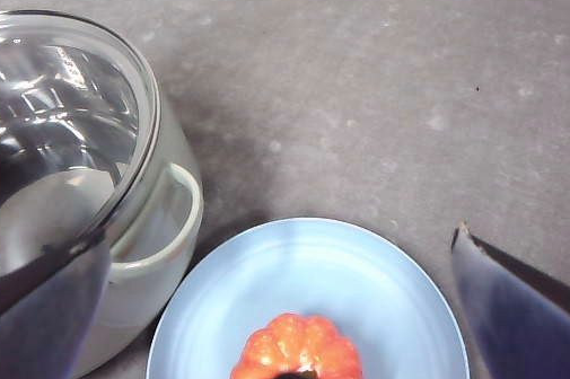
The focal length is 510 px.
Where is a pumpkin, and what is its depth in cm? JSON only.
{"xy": [295, 354], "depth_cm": 28.9}
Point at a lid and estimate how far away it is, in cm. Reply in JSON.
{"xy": [35, 123], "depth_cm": 41.1}
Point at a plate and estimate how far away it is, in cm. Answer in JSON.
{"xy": [396, 315], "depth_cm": 35.0}
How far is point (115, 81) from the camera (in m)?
0.365
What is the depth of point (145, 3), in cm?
58.8
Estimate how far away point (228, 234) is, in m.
0.403
